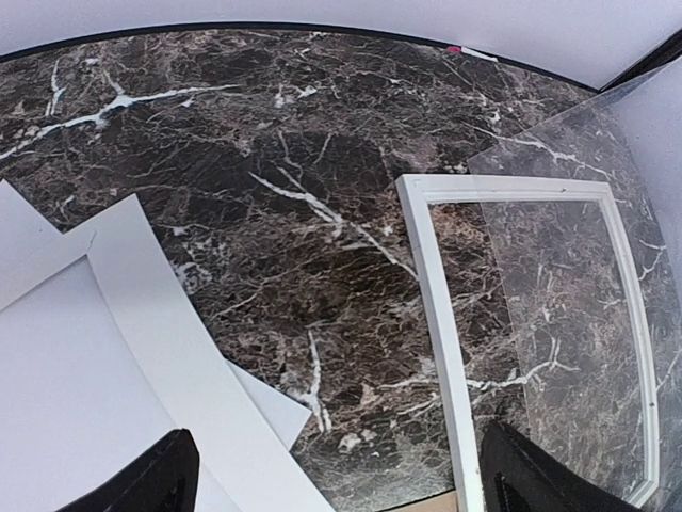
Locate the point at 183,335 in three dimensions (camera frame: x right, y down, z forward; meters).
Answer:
(-0.095, 0.050, 0.219)

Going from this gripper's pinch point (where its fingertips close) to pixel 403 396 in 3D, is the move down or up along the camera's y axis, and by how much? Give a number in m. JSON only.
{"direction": "down", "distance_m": 0.047}

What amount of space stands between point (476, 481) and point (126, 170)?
358 millimetres

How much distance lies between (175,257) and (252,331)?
2.84 inches

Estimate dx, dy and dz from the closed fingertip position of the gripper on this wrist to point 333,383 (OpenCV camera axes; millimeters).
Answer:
(-2, 32, 148)

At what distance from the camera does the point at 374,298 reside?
0.265m

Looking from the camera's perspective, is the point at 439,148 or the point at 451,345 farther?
the point at 439,148

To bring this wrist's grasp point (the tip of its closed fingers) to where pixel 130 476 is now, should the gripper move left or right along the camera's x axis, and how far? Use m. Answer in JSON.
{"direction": "left", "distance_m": 0.047}

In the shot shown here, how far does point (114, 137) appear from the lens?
241mm

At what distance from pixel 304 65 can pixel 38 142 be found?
0.245 m

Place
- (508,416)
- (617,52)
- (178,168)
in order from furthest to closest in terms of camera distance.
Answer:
(617,52), (508,416), (178,168)

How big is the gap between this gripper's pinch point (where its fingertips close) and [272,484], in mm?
153

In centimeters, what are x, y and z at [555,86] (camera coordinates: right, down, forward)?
(34.1, -25.9, 44.3)

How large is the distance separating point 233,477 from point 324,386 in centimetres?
8.7

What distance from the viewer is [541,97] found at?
41.7cm

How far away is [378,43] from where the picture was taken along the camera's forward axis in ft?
1.141

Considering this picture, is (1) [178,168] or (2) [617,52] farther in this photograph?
(2) [617,52]

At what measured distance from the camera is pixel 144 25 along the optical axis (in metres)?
0.282

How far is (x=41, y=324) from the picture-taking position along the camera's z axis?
0.191 metres

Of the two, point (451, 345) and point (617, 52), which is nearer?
point (451, 345)

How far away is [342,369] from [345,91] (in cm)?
24.0

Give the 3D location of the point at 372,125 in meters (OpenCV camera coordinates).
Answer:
(0.036, -0.117, 0.310)

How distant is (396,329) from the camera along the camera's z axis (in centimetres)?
26.4

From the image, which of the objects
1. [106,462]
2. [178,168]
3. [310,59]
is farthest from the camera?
[310,59]

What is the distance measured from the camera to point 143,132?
24.9cm

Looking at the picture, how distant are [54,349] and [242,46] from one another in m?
0.298

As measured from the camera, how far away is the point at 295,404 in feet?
0.745
